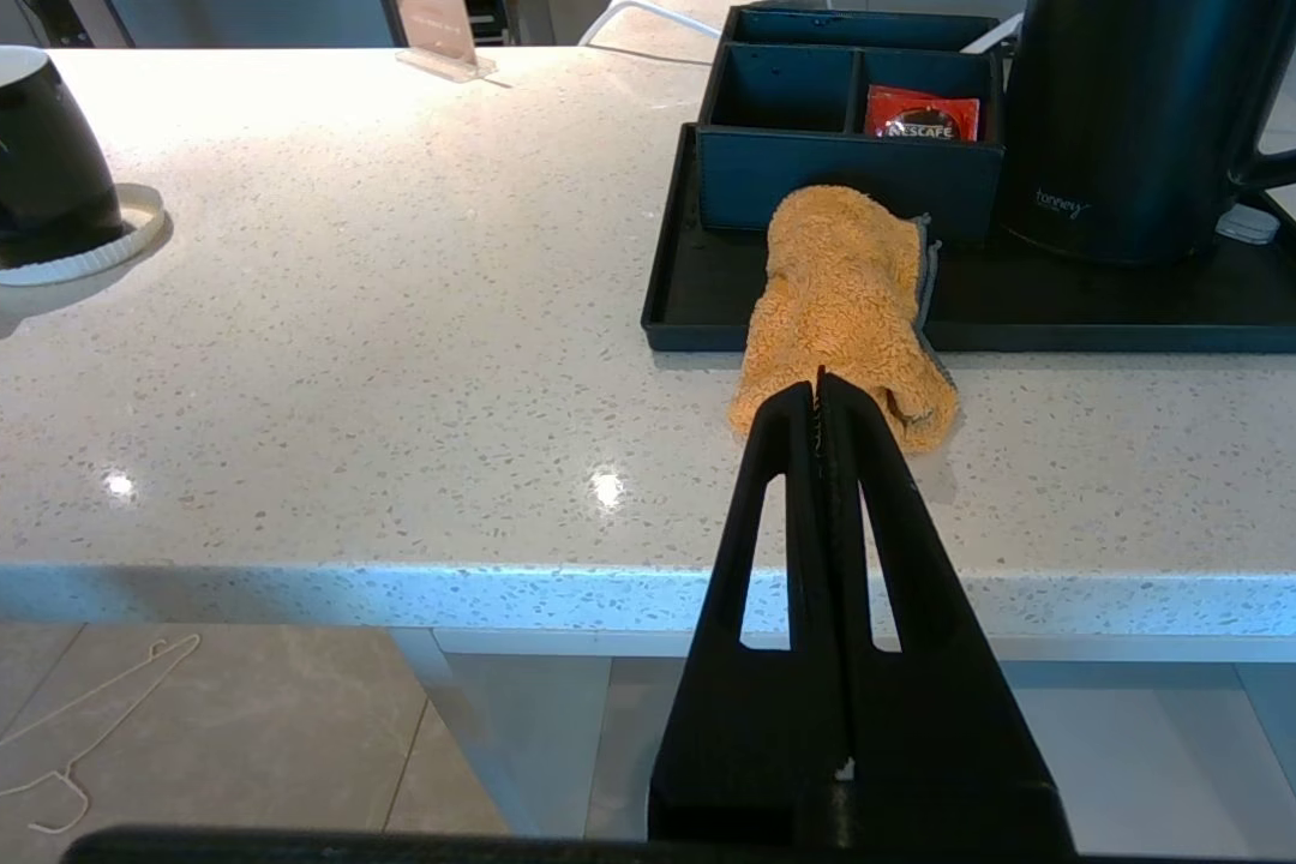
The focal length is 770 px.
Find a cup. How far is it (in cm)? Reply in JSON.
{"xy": [36, 149], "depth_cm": 39.5}
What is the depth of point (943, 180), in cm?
39.3
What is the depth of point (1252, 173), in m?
0.38
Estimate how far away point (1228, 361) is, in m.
0.35
